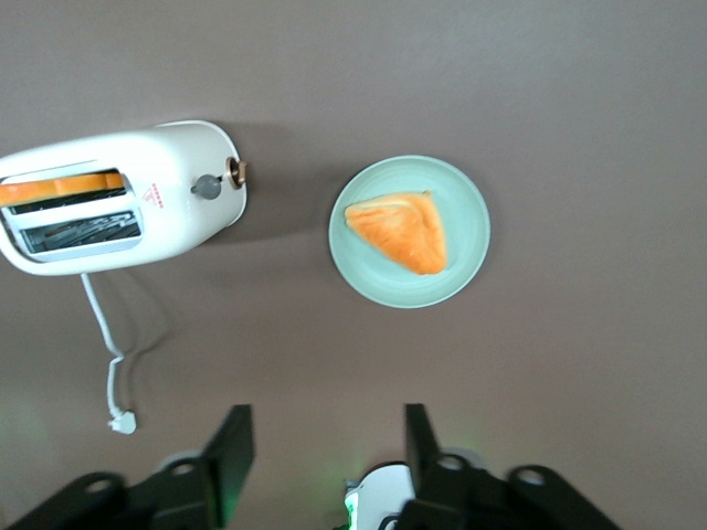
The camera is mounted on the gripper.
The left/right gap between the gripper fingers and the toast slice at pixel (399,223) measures 2.2 in to the right.
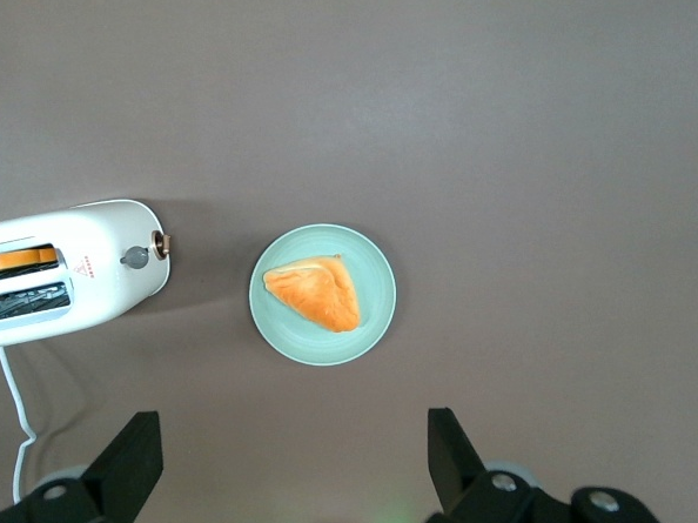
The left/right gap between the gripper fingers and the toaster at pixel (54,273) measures 11.0 in to the left.
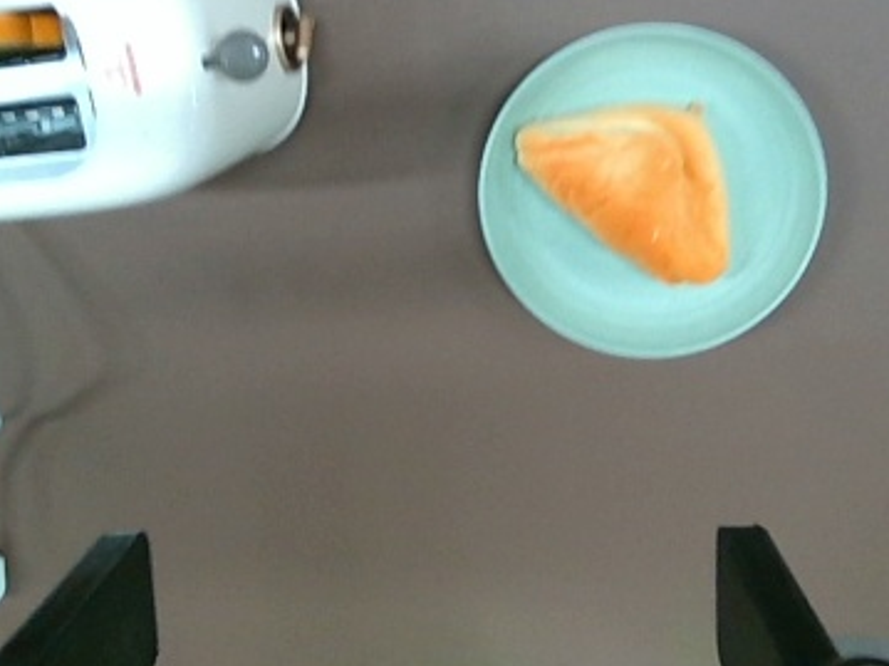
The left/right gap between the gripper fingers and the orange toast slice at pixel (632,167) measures 3.1 in to the right.
